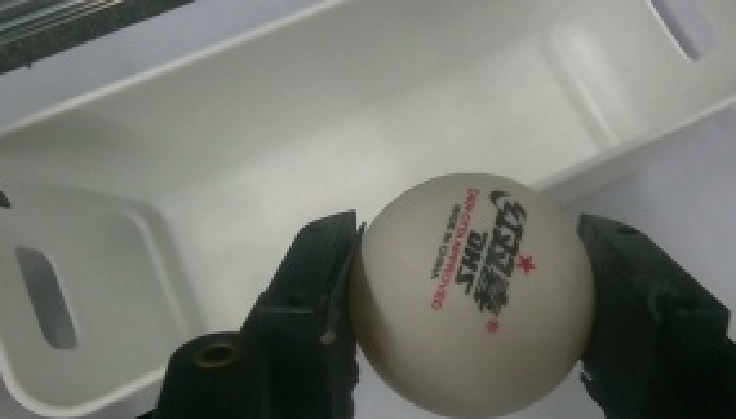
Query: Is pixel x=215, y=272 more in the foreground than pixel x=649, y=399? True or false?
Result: false
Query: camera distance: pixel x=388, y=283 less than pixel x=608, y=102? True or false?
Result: true
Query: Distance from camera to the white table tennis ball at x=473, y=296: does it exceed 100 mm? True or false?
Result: false
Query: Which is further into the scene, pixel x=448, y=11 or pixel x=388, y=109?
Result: Ranking pixel x=448, y=11 and pixel x=388, y=109 by depth, the farther comes out as pixel x=388, y=109.
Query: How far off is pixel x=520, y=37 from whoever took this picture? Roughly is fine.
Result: Pixel x=520, y=37 lies at roughly 291 mm from the camera.
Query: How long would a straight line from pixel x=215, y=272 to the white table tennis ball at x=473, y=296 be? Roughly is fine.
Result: The distance from pixel x=215, y=272 to the white table tennis ball at x=473, y=296 is 215 mm.
